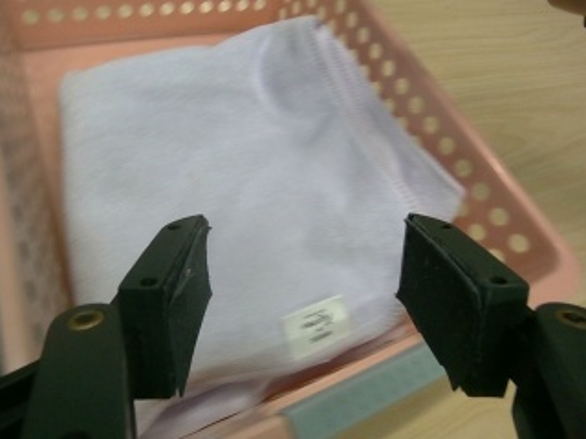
Depth ordering question: the small white label near [315, 324] in front of the spot at [259, 412] relative to the camera?
a) Yes
b) No
Answer: b
Camera distance of the spot at [284, 227]?
a) 19.2 cm
b) 5.1 cm
c) 9.9 cm
d) 37.1 cm
Answer: a
Estimate how far from the lens the spot at [493, 192] is.
a) 20.2 cm
b) 11.3 cm
Answer: a
How much distance separates the camera from the spot at [173, 214]?
a) 18.4 cm
b) 73.7 cm
c) 36.8 cm
Answer: a
Estimate the distance that separates the small white label near [315, 324] and the spot at [173, 214].
a) 61.6 cm
b) 16.1 cm
c) 8.2 cm
d) 31.5 cm
Answer: c
For this image, determine the depth of the spot at [535, 141].
a) 350.1 cm
b) 35.7 cm
c) 76.4 cm
d) 163.5 cm
Answer: b
Find the depth of the spot at [158, 161].
a) 41.3 cm
b) 19.6 cm
c) 87.4 cm
d) 184.7 cm
Answer: b
